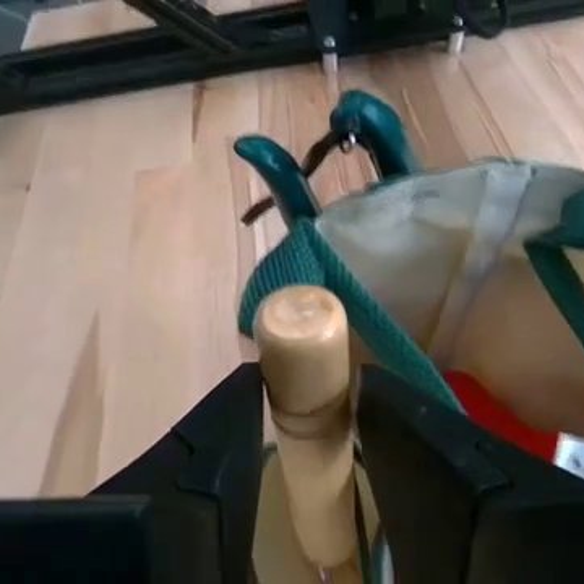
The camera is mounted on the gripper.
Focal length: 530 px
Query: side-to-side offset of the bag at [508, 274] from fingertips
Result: 0.074 metres to the right, more or less.
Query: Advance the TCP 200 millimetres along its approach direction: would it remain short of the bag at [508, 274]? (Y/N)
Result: N
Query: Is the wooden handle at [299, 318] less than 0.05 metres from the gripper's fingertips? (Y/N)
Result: Y
